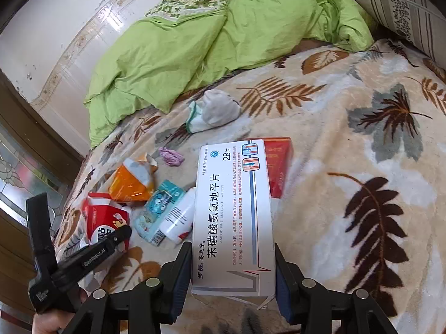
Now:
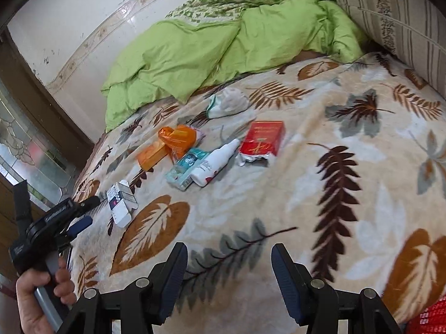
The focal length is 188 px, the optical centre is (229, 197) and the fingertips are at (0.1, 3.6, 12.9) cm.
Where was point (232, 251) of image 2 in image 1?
out of view
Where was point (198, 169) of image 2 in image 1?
[167, 223]
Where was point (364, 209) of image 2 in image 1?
[408, 295]
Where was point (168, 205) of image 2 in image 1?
[140, 263]
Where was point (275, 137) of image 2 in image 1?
[278, 167]
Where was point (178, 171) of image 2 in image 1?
[148, 219]
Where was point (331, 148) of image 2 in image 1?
[364, 183]
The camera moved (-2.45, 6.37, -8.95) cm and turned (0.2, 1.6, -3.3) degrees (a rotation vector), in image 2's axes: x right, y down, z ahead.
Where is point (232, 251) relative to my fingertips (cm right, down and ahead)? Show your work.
In image 1: out of view, so can't triangulate
Depth by eye ≈ 20.4 cm
Right of the camera ≈ 0.4 cm
Down from the camera ≈ 6.1 cm
From the fingertips = (right, down, depth) − fingertips = (0.4, 6.1, 20.4) − (0.1, 3.6, 12.9) = (0.3, 2.5, 7.5) cm
Between the fingers? no
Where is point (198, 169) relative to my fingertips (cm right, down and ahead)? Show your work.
In image 1: (167, 223)
Lens distortion: small
Corrected for the turn = (167, 223) rotated by (-0.2, -1.6, 3.3) degrees = (160, 220)
Disparity in y = 220 − 169 = 51 px
Pixels from centre = 220 − 197 = 23 px
Depth = (focal length × move down − pixels from centre × move ahead) / disparity = (188 × 6.37 − 23 × (-8.95)) / 51 = (1197.56 − (-205.85)) / 51 = 1403.41 / 51 = 27.5 cm
Right of the camera = (x − centre x) × depth / focal length = (198 − 229) × 27.5 / 188 = -4.5 cm
Down from the camera = (y − centre y) × depth / focal length = (169 − 197) × 27.5 / 188 = -4.1 cm
From the fingertips = (right, down, depth) − fingertips = (-4.5, -4.1, 27.5) − (0.1, 3.6, 12.9) = (-4.6, -7.7, 14.6) cm
Between the fingers? no
